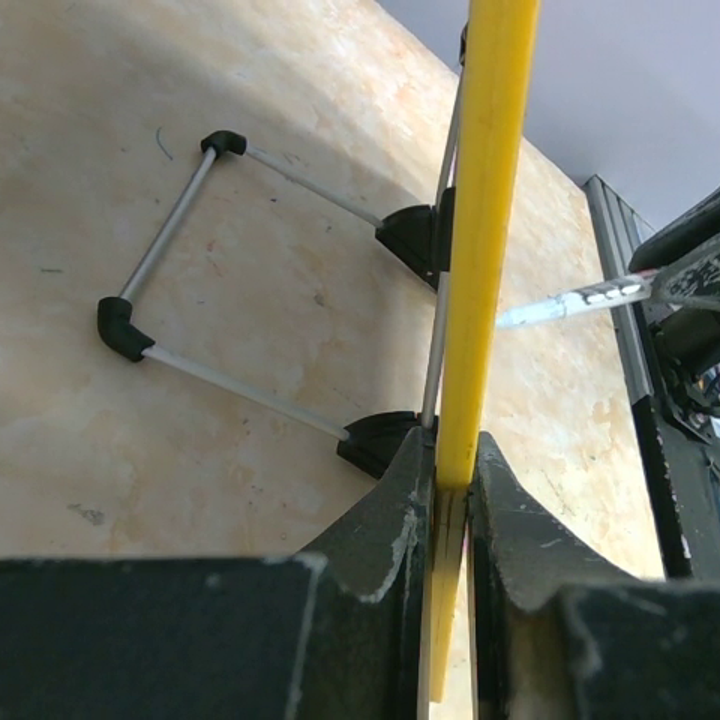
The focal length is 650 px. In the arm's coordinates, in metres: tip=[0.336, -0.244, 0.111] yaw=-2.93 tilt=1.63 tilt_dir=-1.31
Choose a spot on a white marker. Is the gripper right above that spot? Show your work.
White marker: at (623, 291)
Where the gripper would land: (254, 599)
Gap right in the picture ≈ 0.074 m
Gap up in the picture ≈ 0.099 m
Picture right, in the arm's axes = (cos(yaw), sin(yaw)) = (cos(-2.93), sin(-2.93)) = (-0.978, -0.210)
Picture up, in the arm's axes = (-sin(yaw), cos(yaw)) = (0.210, -0.978)
Move = gap right × picture right + gap up × picture up = 0.074 × (-0.978, -0.210) + 0.099 × (0.210, -0.978) = (-0.052, -0.112) m
Target = tip + move = (0.336, -0.244) + (-0.052, -0.112) = (0.284, -0.356) m
Distance to move = √((-0.052)² + (-0.112)²) = 0.123 m
Lined up (within 0.02 m)? 0.123 ≥ 0.02, so no
